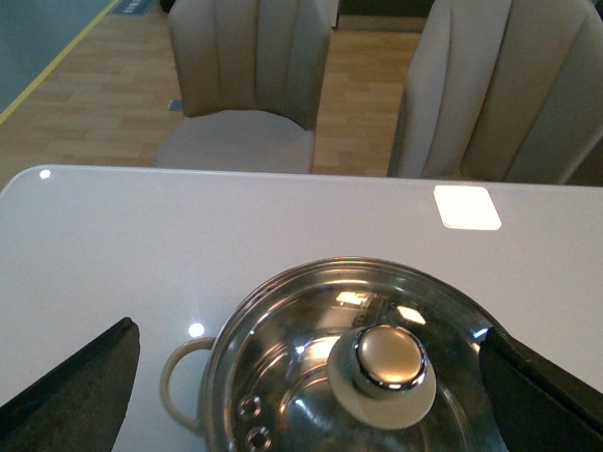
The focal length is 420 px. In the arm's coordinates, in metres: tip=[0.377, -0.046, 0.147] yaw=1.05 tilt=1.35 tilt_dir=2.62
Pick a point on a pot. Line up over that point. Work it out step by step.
Pot: at (340, 380)
Going straight down, the gripper lands: below the image
Offset right in the image ≈ 0.039 m
Offset up in the image ≈ 0.077 m
Image right, in the arm's axes = (cos(yaw), sin(yaw)) = (cos(1.05), sin(1.05)) = (0.498, 0.867)
Image up, in the arm's axes = (-sin(yaw), cos(yaw)) = (-0.867, 0.498)
Move = offset right × image right + offset up × image up = 0.039 × (0.498, 0.867) + 0.077 × (-0.867, 0.498) = (-0.047, 0.072) m
Target = tip + move = (0.377, -0.046) + (-0.047, 0.072) = (0.330, 0.026) m
Length of the move = √((-0.047)² + 0.072²) = 0.086 m
Lined up before the move (within 0.02 m)? 0.086 ≥ 0.02, so no
